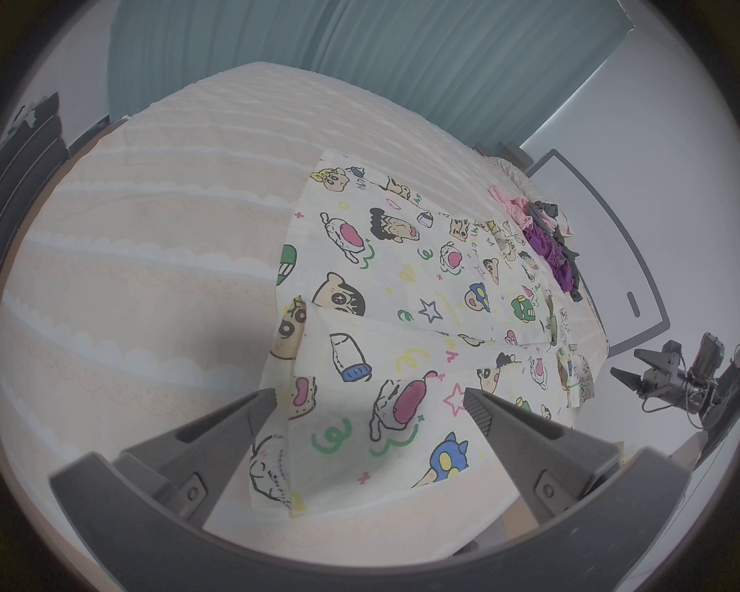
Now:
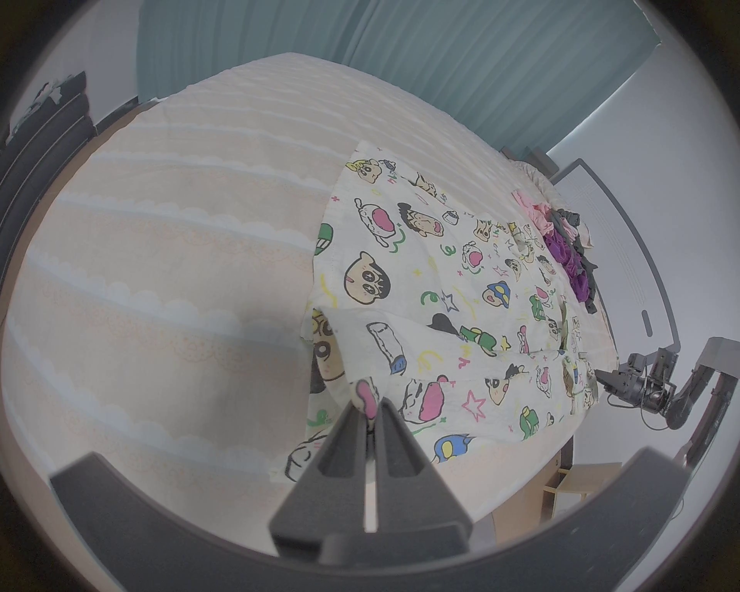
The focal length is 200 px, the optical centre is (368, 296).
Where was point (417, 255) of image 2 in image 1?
[391, 267]
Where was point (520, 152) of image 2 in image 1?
[494, 147]
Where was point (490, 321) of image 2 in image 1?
[475, 326]
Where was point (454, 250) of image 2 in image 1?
[431, 254]
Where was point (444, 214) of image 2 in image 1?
[418, 216]
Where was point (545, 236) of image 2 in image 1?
[524, 230]
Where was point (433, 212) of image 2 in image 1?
[406, 216]
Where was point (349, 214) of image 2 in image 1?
[314, 231]
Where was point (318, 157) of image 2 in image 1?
[280, 171]
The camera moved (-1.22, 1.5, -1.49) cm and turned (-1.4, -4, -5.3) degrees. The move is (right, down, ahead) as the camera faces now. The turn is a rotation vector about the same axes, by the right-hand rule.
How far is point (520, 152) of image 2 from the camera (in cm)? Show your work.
In image 1: (494, 147)
Lens distortion: too large to triangulate
Depth by eye ≈ 127.5 cm
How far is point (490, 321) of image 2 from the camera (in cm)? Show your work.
In image 1: (475, 326)
Lens distortion: too large to triangulate
Depth by eye ≈ 20.2 cm
